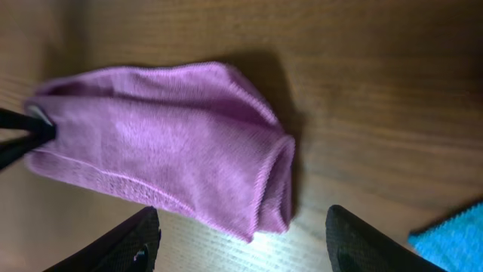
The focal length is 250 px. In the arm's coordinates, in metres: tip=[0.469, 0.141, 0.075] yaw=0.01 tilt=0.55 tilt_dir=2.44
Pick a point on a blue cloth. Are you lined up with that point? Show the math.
Blue cloth: at (448, 245)
Going straight down, the gripper lands at: (284, 181)
Error right in the image ≈ 0.088 m
Error up in the image ≈ -0.026 m
Image right, in the arm's axes = (cos(yaw), sin(yaw)) = (cos(0.01), sin(0.01)) = (1.000, 0.010)
Image up, in the arm's axes = (-sin(yaw), cos(yaw)) = (-0.010, 1.000)
Move = error right × image right + error up × image up = 0.088 × (1.000, 0.010) + (-0.026) × (-0.010, 1.000) = (0.088, -0.025) m
New position = tip + move = (0.469, 0.141) + (0.088, -0.025) = (0.557, 0.116) m
Distance to move = √(0.088² + (-0.025)²) = 0.091 m
Lined up (within 0.02 m)? 0.091 ≥ 0.02, so no
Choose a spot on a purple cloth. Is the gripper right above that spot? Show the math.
Purple cloth: at (173, 143)
Going straight down, the gripper lands at: (284, 181)
Error right in the image ≈ -0.087 m
Error up in the image ≈ 0.021 m
Image right, in the arm's axes = (cos(yaw), sin(yaw)) = (cos(0.01), sin(0.01)) = (1.000, 0.010)
Image up, in the arm's axes = (-sin(yaw), cos(yaw)) = (-0.010, 1.000)
Move = error right × image right + error up × image up = -0.087 × (1.000, 0.010) + 0.021 × (-0.010, 1.000) = (-0.087, 0.020) m
New position = tip + move = (0.469, 0.141) + (-0.087, 0.020) = (0.382, 0.161) m
Distance to move = √((-0.087)² + 0.020²) = 0.089 m
Lined up (within 0.02 m)? 0.089 ≥ 0.02, so no
